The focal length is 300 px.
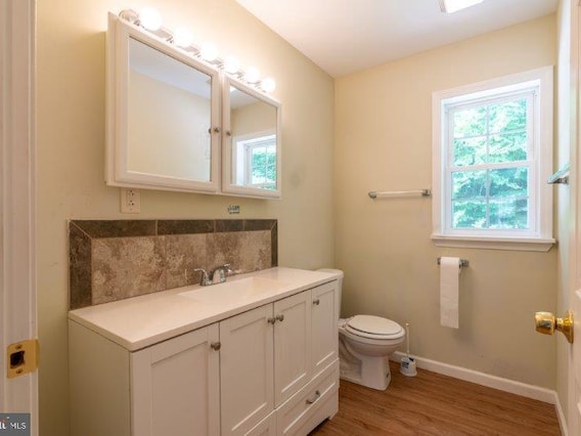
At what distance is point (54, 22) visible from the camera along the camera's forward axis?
1122 millimetres

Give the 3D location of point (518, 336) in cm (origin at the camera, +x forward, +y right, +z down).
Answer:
(208, 157, 82)

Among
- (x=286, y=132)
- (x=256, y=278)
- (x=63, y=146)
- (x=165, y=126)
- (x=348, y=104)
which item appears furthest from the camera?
(x=348, y=104)

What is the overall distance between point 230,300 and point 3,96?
3.57 feet

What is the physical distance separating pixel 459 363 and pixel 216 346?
2049 mm

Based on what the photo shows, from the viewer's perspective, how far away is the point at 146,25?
51.8 inches

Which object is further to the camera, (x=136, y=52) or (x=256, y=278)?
(x=256, y=278)

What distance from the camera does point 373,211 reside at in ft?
8.68

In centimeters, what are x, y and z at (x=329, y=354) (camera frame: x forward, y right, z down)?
(183, 24, 83)

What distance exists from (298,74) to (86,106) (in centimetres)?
165

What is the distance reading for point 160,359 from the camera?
94 centimetres

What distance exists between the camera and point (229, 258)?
1.80 meters

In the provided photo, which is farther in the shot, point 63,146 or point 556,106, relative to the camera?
point 556,106

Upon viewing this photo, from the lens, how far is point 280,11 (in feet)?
6.47

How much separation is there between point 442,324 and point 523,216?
96 centimetres

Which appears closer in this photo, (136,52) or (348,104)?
(136,52)

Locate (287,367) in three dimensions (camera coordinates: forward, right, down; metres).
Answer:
(1.48, -0.01, 0.74)

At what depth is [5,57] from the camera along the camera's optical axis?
1.52ft

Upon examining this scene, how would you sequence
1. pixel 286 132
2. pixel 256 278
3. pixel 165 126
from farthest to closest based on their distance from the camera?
pixel 286 132 → pixel 256 278 → pixel 165 126

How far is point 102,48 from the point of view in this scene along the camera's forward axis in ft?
4.16

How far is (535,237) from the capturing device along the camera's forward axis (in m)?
2.02

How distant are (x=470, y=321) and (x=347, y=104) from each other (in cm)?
208

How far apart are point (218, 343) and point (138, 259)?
1.84ft
